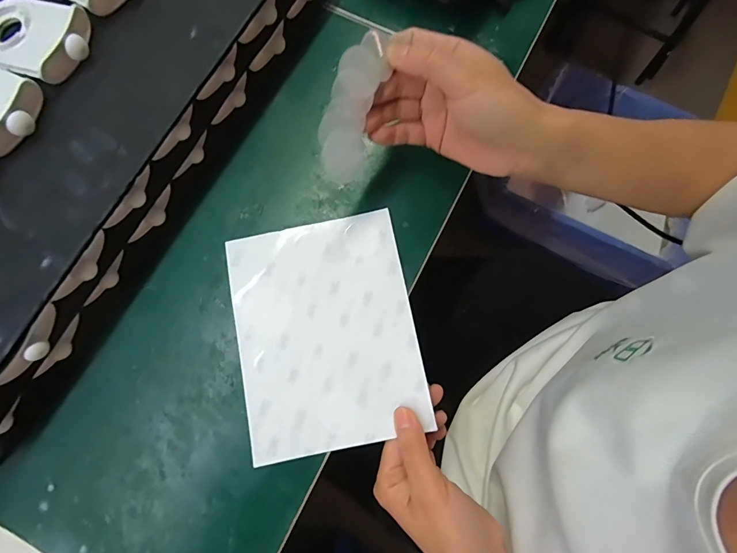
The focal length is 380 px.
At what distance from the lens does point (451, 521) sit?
23.7 centimetres

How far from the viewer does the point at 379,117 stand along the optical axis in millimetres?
264

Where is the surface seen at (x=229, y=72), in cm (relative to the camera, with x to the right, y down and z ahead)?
(-10.9, -16.0, 29.8)

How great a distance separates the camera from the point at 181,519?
27.5 centimetres

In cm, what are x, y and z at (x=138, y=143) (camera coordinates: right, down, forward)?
(-15.9, -9.2, 26.1)

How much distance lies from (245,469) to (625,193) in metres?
0.350

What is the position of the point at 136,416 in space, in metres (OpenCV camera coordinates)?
(-0.178, 0.107, 0.291)

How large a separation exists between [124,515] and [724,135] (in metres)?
0.523

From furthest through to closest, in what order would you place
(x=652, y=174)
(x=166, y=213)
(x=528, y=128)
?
1. (x=166, y=213)
2. (x=652, y=174)
3. (x=528, y=128)

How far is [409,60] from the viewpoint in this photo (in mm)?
241

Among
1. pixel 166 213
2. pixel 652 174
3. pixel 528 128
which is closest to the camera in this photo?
pixel 528 128

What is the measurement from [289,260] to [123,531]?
0.758 ft

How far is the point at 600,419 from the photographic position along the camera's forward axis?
0.241 m

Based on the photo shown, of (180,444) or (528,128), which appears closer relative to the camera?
(528,128)

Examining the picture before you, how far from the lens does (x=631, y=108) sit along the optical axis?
3.684 feet

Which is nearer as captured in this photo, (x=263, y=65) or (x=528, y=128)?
(x=528, y=128)

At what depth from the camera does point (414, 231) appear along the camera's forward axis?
0.312m

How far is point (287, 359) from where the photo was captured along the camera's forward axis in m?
0.294

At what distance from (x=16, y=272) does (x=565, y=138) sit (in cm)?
37.0

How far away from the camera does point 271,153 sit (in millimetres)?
328

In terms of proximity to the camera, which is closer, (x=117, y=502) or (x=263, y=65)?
(x=117, y=502)

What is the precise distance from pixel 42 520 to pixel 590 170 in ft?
1.536

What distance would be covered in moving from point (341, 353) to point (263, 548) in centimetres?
14.7
